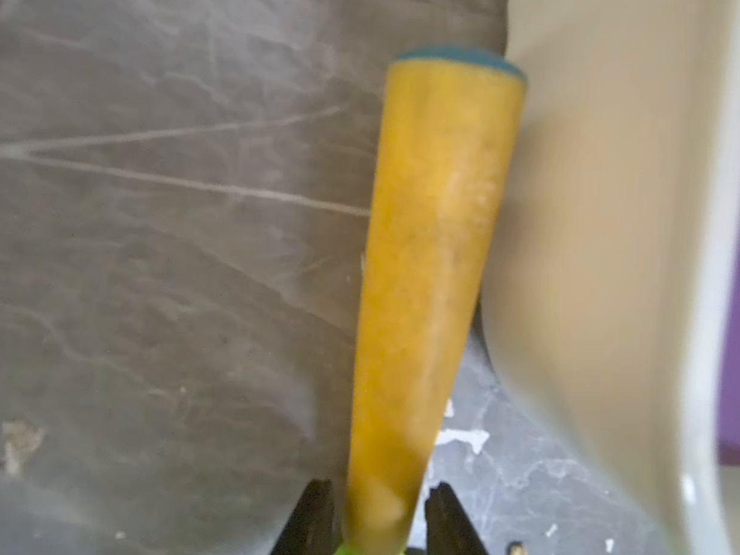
> Along the viewing direction, how far away is pixel (366,532) in inches?
3.7 inches
> Measure pixel (287,421) to the table at (41,239), straight line. In inches, please.
2.5 inches
> What's the camera depth reading for pixel (229,174) in inches?
3.5 inches
